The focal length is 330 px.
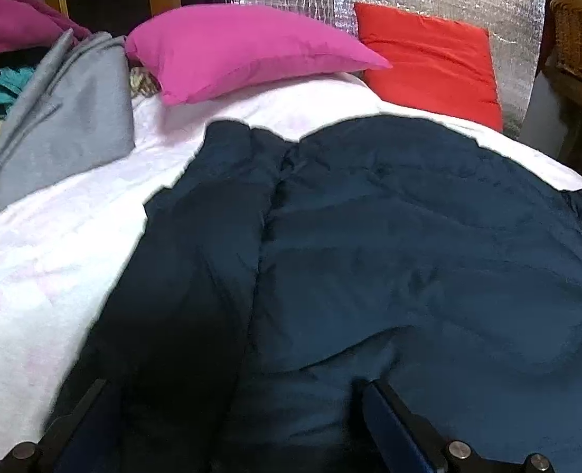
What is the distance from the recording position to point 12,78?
14.40 inches

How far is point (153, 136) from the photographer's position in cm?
50.3

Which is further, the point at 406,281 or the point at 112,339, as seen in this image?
the point at 406,281

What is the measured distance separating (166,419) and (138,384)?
0.061 feet

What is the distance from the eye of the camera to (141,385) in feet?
0.342

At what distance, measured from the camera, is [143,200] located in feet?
1.039

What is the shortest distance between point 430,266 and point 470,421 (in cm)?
7.6

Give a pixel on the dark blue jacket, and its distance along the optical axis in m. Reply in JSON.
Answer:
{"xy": [424, 270], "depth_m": 0.150}

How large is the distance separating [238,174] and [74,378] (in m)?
0.158

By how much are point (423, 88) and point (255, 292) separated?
0.772 m

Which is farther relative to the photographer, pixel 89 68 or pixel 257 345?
pixel 89 68

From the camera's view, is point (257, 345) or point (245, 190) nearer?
point (257, 345)

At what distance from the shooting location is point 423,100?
694 millimetres

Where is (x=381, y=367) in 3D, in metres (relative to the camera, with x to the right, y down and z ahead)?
(0.037, 0.049, 0.116)

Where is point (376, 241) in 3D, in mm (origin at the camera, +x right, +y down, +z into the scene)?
(44, 2, 163)

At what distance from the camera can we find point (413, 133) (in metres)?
0.245

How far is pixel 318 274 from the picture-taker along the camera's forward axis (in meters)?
0.148

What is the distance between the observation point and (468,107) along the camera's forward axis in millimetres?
701
